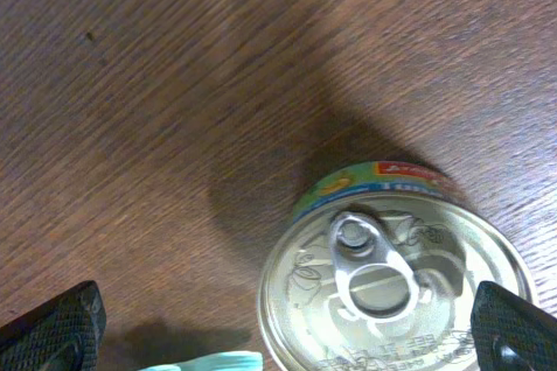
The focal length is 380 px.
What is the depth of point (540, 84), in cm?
11.0
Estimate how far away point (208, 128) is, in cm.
13.3
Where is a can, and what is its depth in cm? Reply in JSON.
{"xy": [384, 254], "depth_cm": 9.8}
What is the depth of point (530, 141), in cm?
11.5
